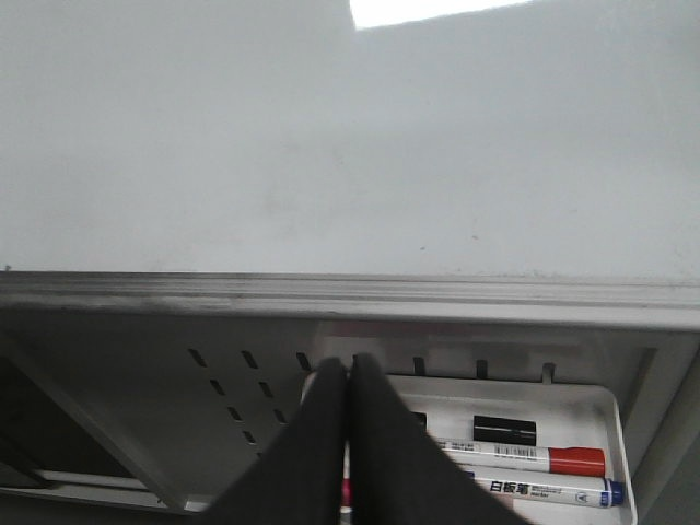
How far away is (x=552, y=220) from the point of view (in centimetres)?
21.7

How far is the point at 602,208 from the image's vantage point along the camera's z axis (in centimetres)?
21.3

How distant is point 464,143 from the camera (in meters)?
0.225

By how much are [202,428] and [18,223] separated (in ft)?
0.856

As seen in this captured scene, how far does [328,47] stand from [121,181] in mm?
117

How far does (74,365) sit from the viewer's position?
400mm

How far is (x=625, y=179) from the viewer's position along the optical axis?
8.33 inches

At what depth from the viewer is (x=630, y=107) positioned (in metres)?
0.211

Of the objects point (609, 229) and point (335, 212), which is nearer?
point (609, 229)

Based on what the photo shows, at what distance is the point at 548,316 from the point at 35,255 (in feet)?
0.795

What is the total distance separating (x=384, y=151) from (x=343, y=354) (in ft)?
0.561

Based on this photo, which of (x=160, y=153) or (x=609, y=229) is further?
(x=160, y=153)

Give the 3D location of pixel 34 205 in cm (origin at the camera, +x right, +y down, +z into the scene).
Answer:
(-15.9, -2.3, 26.8)

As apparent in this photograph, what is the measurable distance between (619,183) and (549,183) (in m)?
0.026

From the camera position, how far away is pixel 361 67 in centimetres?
23.5

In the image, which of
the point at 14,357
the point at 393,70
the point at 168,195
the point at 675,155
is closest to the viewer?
the point at 675,155

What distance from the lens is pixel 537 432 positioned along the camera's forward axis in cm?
33.8

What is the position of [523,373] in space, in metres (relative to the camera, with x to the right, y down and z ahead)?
(0.108, 0.078, 0.345)

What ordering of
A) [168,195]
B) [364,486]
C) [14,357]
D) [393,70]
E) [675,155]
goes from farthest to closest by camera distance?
[14,357] > [168,195] > [393,70] > [675,155] > [364,486]

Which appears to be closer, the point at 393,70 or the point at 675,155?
the point at 675,155

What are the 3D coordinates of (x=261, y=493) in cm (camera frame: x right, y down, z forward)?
(-1.1, 3.0, 6.6)

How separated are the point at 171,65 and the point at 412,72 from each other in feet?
0.376

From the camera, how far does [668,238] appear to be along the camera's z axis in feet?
0.682
